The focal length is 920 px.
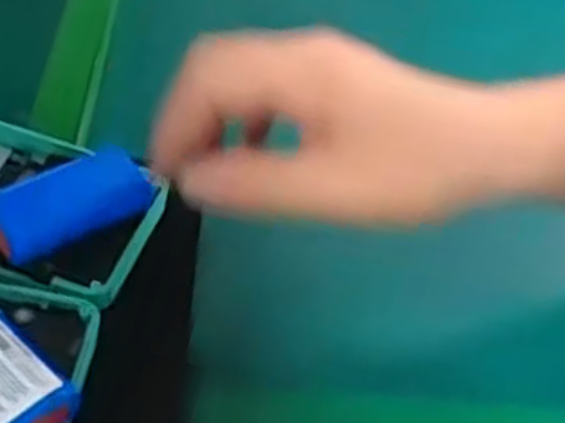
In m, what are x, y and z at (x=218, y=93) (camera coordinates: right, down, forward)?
(-0.023, -0.041, 0.316)

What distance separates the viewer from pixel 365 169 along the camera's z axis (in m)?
0.327

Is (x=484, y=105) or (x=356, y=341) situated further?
(x=356, y=341)

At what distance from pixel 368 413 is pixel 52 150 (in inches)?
7.14

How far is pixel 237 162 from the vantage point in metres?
0.330

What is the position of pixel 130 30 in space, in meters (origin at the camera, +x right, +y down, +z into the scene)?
(-0.175, -0.209, 1.036)

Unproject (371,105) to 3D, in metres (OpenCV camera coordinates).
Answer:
(0.030, -0.037, 0.324)

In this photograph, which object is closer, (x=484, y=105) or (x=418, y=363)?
(x=484, y=105)

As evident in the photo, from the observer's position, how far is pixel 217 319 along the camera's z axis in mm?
397

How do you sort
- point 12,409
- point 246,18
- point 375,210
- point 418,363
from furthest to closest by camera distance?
point 246,18 → point 418,363 → point 375,210 → point 12,409

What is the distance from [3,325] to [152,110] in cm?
82.2

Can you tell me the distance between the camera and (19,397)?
1.001 ft

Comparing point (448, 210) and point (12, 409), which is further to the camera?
point (448, 210)

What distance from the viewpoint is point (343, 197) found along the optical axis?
0.331m

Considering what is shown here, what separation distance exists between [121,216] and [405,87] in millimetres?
129

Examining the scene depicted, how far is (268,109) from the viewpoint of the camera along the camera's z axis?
1.040ft

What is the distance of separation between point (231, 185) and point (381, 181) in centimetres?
5.4

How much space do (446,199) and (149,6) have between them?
0.734 meters

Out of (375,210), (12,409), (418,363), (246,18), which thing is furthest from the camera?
(246,18)

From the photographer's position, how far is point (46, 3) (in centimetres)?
103.6

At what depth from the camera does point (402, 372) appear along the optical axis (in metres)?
0.399

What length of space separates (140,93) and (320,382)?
773 mm

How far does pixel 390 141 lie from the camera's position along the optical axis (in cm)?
32.5
